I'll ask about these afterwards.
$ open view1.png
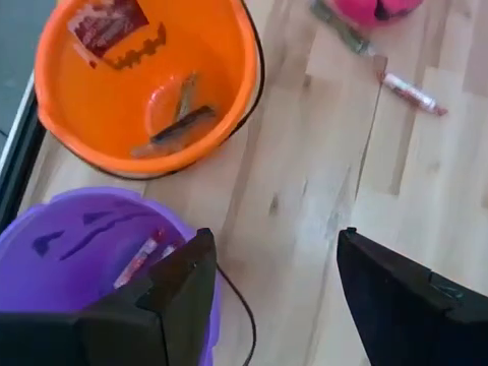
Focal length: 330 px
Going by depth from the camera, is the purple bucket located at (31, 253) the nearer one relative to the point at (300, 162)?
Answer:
Yes
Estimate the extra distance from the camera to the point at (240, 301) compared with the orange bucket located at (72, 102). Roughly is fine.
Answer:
0.08 m
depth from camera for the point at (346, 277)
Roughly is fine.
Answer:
0.10 m
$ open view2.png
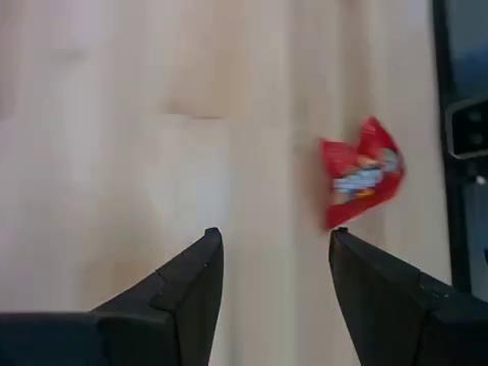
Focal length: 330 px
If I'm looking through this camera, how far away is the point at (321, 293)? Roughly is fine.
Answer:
0.23 m
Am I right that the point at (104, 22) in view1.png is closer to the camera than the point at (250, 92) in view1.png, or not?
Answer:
No
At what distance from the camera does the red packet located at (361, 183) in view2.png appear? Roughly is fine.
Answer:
0.23 m
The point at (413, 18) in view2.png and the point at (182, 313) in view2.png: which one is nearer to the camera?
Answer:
The point at (182, 313) in view2.png
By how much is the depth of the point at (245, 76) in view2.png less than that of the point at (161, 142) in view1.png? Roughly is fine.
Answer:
0.08 m
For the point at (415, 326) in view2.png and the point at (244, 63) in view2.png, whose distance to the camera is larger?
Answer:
The point at (244, 63) in view2.png
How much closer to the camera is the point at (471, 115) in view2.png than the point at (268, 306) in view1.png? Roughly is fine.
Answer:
0.09 m
